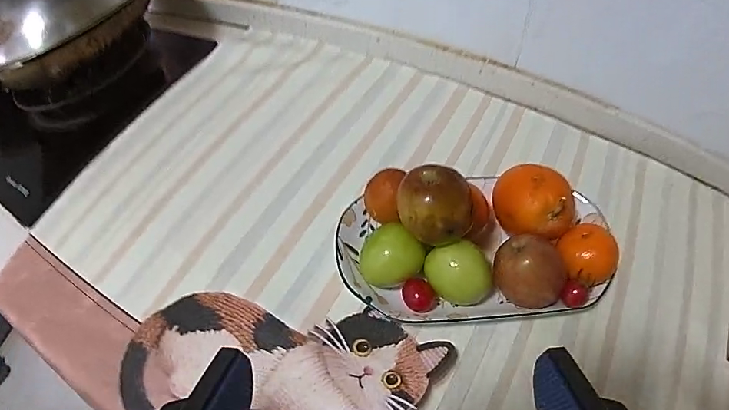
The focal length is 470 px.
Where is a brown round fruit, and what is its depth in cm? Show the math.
Location: (530, 272)
Endpoints: (530, 234), (530, 308)
Span in pixels = 308 - 234 = 74 px
Real span ~ 6.3 cm
Distance = focal length * real span / span in pixels = 470 * 6.3 / 74 = 40.0 cm
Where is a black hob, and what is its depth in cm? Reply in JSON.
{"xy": [22, 151], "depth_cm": 52.5}
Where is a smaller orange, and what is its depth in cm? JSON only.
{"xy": [589, 248], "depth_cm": 40.4}
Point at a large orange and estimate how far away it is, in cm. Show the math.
Location: (534, 200)
Endpoints: (492, 201), (574, 201)
Span in pixels = 574 - 492 = 82 px
Real span ~ 7.6 cm
Distance = focal length * real span / span in pixels = 470 * 7.6 / 82 = 43.6 cm
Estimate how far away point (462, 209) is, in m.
0.369
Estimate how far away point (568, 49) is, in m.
0.519
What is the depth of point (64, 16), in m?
0.442
